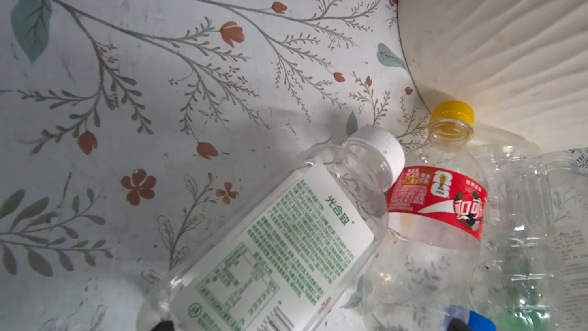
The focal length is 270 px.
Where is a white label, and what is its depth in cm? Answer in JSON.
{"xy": [266, 278], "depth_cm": 12.7}
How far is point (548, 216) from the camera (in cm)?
19.2
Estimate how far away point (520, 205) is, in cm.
19.0
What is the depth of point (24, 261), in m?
0.123
